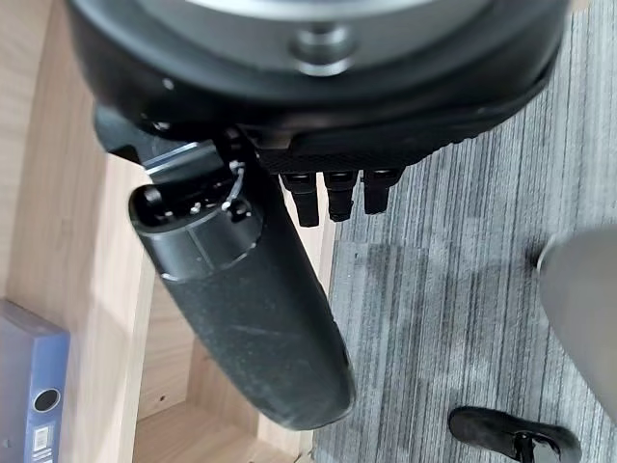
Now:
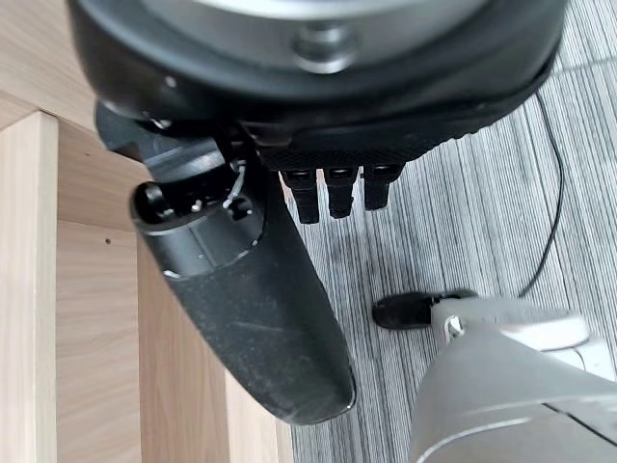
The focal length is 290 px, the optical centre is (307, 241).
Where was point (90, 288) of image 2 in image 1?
hidden
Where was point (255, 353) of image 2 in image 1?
on the gripper
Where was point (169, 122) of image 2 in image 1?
on the gripper
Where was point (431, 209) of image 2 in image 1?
hidden
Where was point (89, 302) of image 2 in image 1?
hidden
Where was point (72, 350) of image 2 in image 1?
hidden
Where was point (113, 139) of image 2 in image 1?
on the gripper
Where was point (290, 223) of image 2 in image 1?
on the gripper
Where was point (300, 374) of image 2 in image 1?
on the gripper
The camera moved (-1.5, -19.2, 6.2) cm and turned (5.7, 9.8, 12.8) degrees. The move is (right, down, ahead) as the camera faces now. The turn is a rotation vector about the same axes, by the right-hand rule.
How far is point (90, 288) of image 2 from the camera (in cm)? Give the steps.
Match in image 1: hidden, so can't triangulate
Estimated depth ~ 49.9 cm
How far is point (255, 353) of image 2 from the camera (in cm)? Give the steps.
Match in image 1: it moves with the camera, so can't triangulate
Estimated depth ~ 8.6 cm
